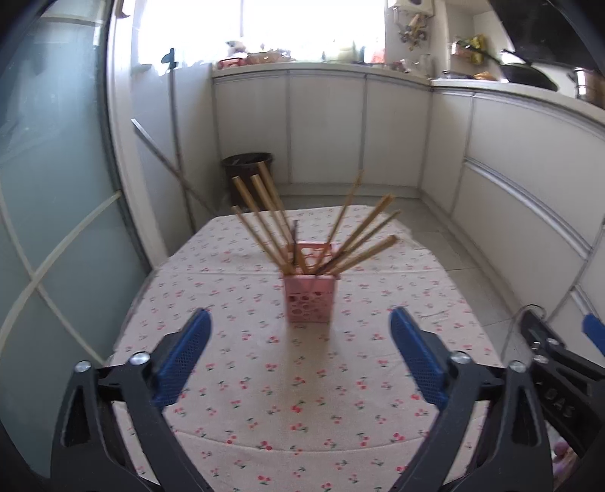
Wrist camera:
### Tell me the distance from the viewpoint to the pink holder at pixel (310, 296). Use centimeters. Round it. Number only.
31

### Camera-to-spot at (109, 285) range in centimeters? Round it. Number only.
32

### For this photo, is the spot at (466, 242) or the spot at (291, 117) closer to the camera?
spot at (466, 242)

### The spot at (296, 129) is how far from the camera in centimeters? Round it. Number only.
112

### For the spot at (266, 343) and the spot at (241, 416), which is farther from the camera?
spot at (266, 343)

### The pink holder at pixel (310, 296) and the spot at (296, 129): distance in centimeters? Round it. Number only.
107

